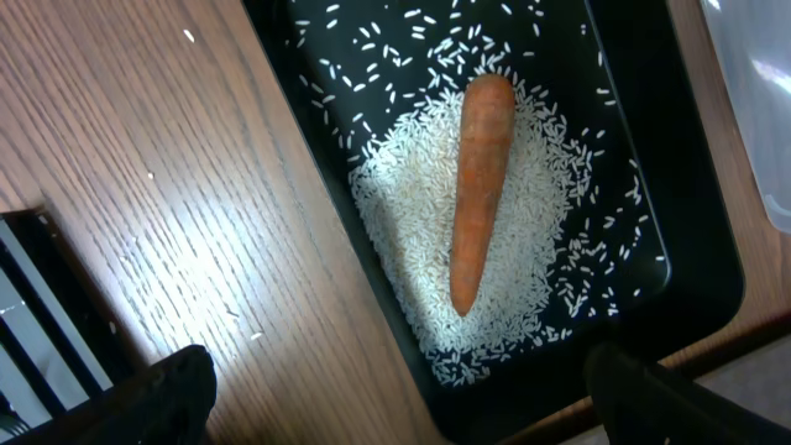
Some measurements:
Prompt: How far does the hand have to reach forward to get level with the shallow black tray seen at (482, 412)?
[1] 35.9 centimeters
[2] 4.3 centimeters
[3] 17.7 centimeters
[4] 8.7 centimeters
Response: [4] 8.7 centimeters

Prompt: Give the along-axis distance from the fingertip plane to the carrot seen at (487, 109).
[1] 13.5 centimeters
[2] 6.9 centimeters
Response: [1] 13.5 centimeters

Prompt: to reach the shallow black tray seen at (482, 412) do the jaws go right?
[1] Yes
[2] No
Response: [1] Yes

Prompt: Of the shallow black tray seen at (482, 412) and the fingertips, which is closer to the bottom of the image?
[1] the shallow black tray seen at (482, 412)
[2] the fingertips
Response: [1] the shallow black tray seen at (482, 412)

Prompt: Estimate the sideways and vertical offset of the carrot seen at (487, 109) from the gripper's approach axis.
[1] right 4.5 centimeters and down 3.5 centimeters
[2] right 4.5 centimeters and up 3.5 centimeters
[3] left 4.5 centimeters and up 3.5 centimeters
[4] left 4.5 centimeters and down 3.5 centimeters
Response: [2] right 4.5 centimeters and up 3.5 centimeters

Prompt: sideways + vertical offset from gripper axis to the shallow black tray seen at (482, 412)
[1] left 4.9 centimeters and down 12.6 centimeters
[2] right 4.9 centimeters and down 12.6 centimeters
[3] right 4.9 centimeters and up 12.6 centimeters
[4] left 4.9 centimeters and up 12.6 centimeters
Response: [2] right 4.9 centimeters and down 12.6 centimeters

